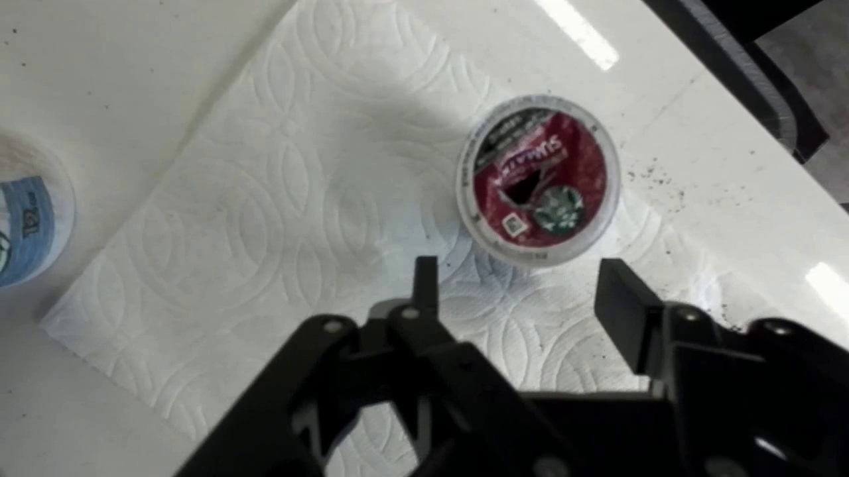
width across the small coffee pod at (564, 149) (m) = 0.048
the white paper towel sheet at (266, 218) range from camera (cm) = 18.7
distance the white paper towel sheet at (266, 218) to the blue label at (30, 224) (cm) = 7.4
